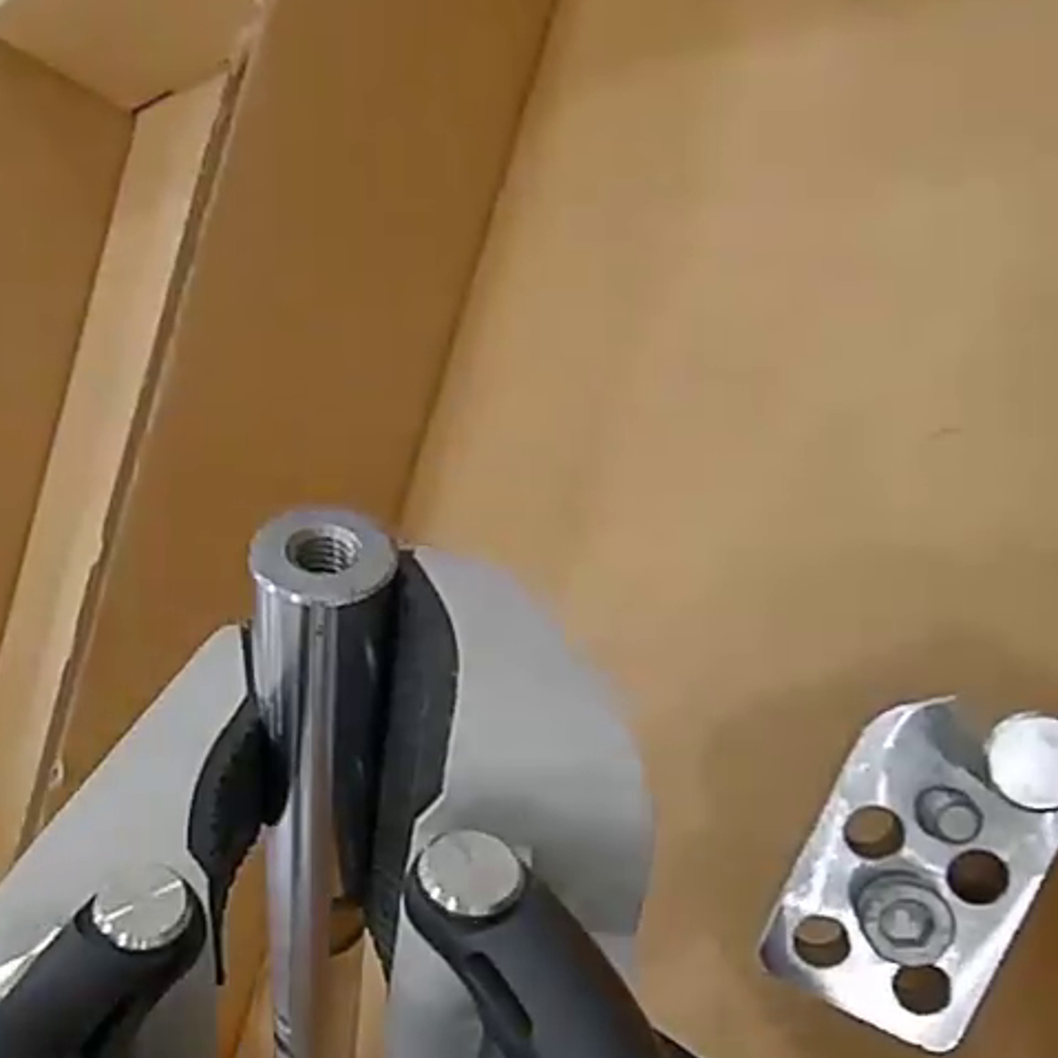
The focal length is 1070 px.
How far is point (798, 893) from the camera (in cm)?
13.7
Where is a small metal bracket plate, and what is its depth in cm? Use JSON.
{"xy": [928, 871], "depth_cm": 12.8}
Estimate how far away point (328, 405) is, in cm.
22.7
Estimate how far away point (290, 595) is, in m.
0.097
